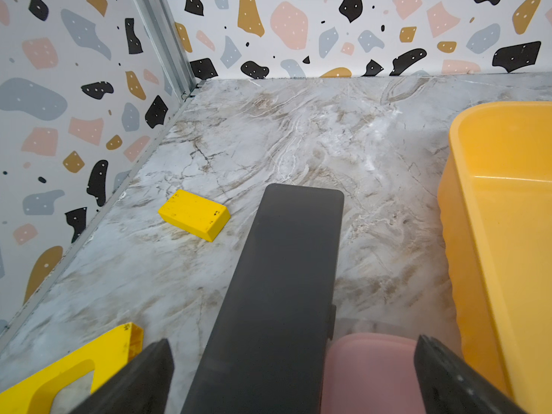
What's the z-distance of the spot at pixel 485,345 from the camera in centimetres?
Roughly 10.6 centimeters

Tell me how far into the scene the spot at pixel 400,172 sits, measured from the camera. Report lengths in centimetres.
Roughly 24.5 centimeters

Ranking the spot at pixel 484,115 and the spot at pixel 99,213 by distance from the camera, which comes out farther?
The spot at pixel 99,213

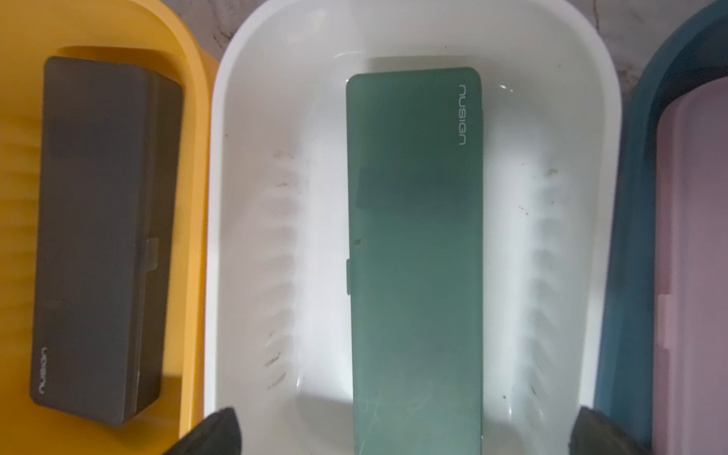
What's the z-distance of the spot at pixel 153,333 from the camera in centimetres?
Roughly 23.4 centimeters

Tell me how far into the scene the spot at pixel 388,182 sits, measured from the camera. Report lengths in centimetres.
Roughly 17.9 centimeters

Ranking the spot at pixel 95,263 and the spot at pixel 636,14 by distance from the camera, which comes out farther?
The spot at pixel 95,263

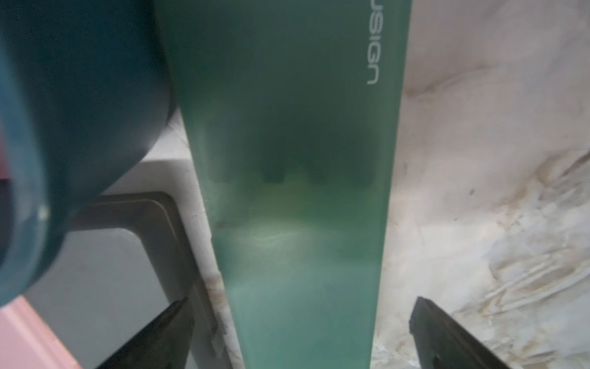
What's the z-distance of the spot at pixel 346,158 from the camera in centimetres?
Roughly 7.8 centimeters

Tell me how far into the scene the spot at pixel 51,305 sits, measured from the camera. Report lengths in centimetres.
Roughly 11.9 centimeters

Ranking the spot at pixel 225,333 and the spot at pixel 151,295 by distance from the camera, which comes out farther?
The spot at pixel 225,333

